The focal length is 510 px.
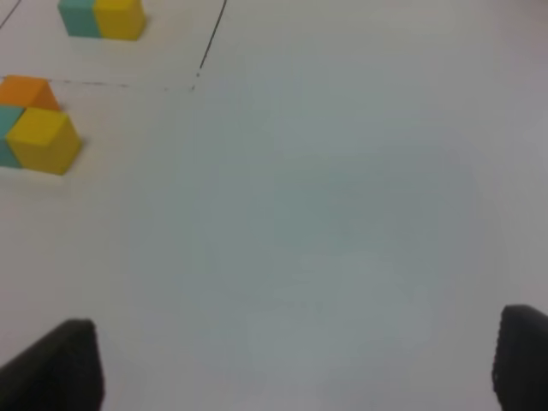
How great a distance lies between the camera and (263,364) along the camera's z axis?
0.34 m

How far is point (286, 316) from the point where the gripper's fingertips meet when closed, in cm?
24.0

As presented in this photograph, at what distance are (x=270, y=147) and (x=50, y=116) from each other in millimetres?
185

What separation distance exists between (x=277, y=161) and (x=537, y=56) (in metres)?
0.30

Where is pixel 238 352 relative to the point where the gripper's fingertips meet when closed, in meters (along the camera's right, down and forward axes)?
(-0.027, 0.064, 0.221)

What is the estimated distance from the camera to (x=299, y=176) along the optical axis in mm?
436

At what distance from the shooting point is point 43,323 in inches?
13.98

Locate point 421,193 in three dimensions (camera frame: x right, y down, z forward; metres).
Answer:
(0.122, -0.013, 0.423)

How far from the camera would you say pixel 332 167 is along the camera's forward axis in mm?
442

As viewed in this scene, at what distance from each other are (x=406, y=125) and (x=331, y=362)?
23.8cm

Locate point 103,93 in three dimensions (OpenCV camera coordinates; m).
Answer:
(-0.164, -0.112, 0.505)

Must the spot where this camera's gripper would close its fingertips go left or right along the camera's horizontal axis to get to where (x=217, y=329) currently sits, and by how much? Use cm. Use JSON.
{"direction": "left", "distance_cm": 4.2}

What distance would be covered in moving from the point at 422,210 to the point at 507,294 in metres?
0.09

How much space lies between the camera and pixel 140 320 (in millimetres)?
355

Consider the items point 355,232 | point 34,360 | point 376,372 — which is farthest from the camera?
point 355,232

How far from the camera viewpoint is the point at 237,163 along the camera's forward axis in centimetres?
44.7

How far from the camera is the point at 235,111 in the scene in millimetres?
487

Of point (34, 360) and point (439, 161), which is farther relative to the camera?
point (439, 161)

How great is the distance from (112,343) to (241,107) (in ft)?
0.81

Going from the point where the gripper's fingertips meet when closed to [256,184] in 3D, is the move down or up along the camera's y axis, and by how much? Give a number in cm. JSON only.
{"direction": "up", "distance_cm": 5.1}

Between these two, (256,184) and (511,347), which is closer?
(511,347)

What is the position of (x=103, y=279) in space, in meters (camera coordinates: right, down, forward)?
(-0.122, 0.051, 0.376)

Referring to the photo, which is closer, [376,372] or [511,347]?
[511,347]

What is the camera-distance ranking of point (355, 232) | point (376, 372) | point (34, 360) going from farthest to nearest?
1. point (355, 232)
2. point (376, 372)
3. point (34, 360)

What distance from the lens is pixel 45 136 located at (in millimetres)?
415

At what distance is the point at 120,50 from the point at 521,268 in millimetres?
434

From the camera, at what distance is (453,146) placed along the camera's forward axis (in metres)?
0.46
